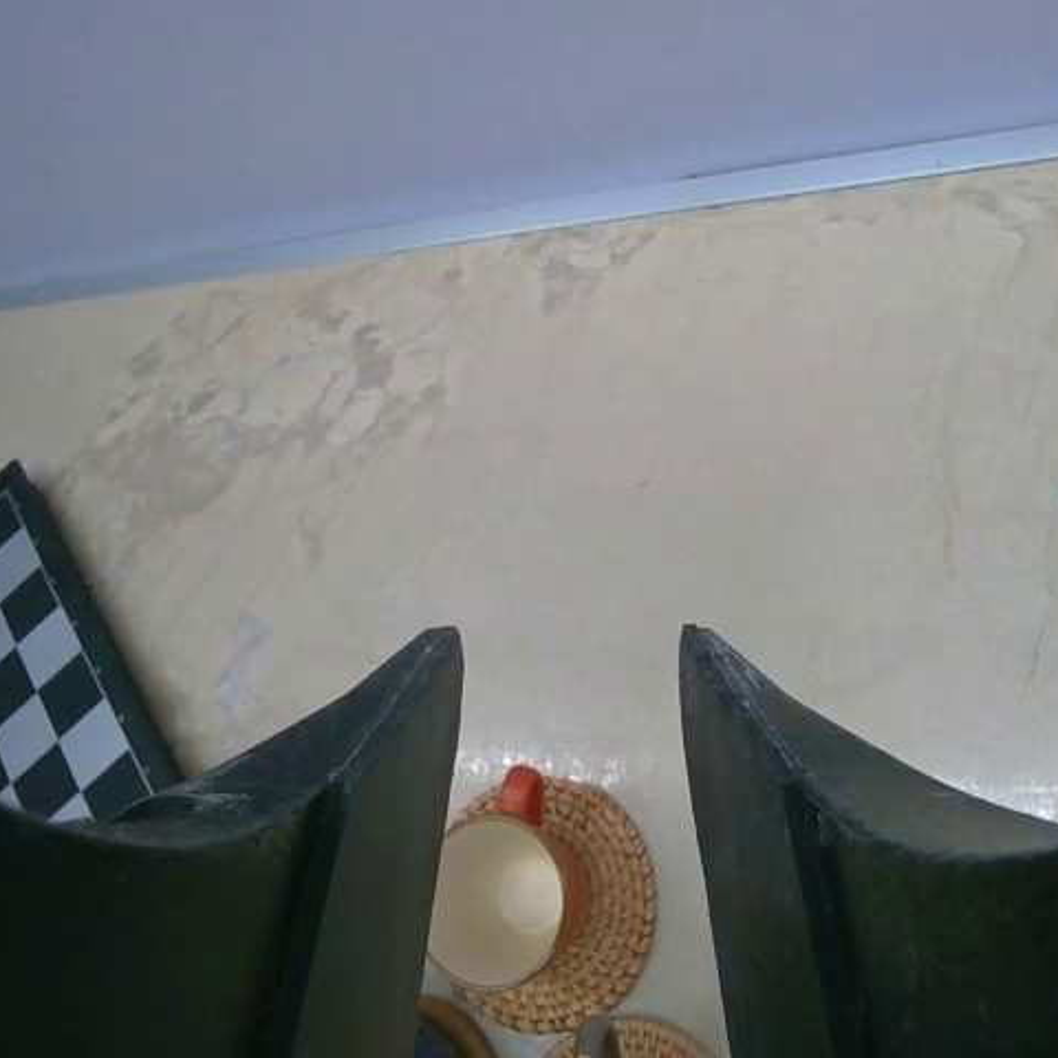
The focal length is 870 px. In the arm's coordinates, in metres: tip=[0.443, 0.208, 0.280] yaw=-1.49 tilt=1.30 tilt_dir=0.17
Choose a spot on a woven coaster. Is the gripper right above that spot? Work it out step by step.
Woven coaster: at (587, 979)
Going straight down, the gripper lands at: (763, 810)
Offset right in the picture ≈ -0.079 m
Offset up in the picture ≈ -0.068 m
Picture right, in the arm's axes = (cos(yaw), sin(yaw)) = (cos(-1.49), sin(-1.49)) = (0.081, -0.997)
Picture up, in the arm's axes = (-sin(yaw), cos(yaw)) = (0.997, 0.081)
Move = offset right · picture right + offset up · picture up = -0.079 · (0.081, -0.997) + (-0.068) · (0.997, 0.081) = (-0.074, 0.073) m
Target = tip + move = (0.443, 0.208) + (-0.074, 0.073) = (0.369, 0.281) m
Length of the move = √((-0.074)² + 0.073²) = 0.104 m
Lined up (within 0.02 m)? 0.104 ≥ 0.02, so no
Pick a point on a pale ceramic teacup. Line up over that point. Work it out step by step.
Pale ceramic teacup: at (508, 902)
Going straight down, the gripper lands at: (763, 810)
Offset right in the picture ≈ -0.092 m
Offset up in the picture ≈ -0.038 m
Picture right, in the arm's axes = (cos(yaw), sin(yaw)) = (cos(-1.49), sin(-1.49)) = (0.081, -0.997)
Picture up, in the arm's axes = (-sin(yaw), cos(yaw)) = (0.997, 0.081)
Move = offset right · picture right + offset up · picture up = -0.092 · (0.081, -0.997) + (-0.038) · (0.997, 0.081) = (-0.045, 0.089) m
Target = tip + move = (0.443, 0.208) + (-0.045, 0.089) = (0.398, 0.297) m
Length of the move = √((-0.045)² + 0.089²) = 0.100 m
Already lined up (within 0.02 m)? 0.100 ≥ 0.02, so no
